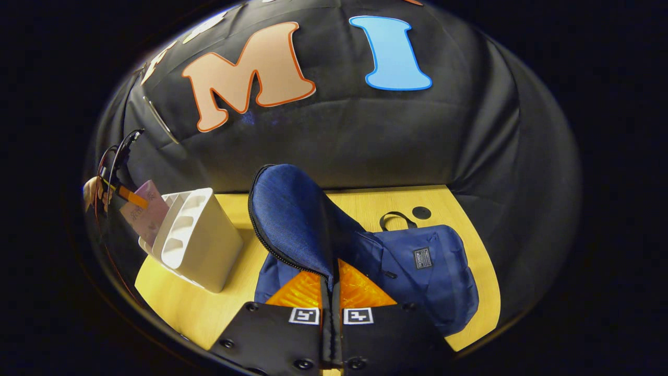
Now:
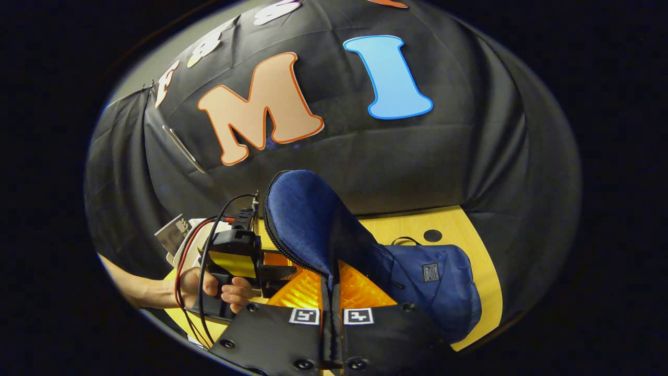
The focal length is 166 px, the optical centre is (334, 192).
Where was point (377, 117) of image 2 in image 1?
[374, 87]
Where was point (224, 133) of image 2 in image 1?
[204, 98]
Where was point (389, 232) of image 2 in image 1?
[377, 207]
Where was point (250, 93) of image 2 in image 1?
[240, 58]
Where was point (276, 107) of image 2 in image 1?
[266, 70]
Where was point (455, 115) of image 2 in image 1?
[452, 96]
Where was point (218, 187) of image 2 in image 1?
[192, 159]
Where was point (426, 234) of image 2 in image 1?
[414, 210]
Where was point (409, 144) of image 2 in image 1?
[404, 117]
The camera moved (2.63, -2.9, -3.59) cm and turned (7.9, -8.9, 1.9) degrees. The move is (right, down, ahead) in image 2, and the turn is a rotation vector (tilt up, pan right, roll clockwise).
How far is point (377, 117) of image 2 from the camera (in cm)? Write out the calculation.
Same point in image 1: (374, 87)
Lens distortion: too large to triangulate
Depth by eye ≈ 34.8 cm
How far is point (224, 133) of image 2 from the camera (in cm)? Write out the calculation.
Same point in image 1: (204, 98)
Lens distortion: too large to triangulate
Depth by eye ≈ 41.6 cm
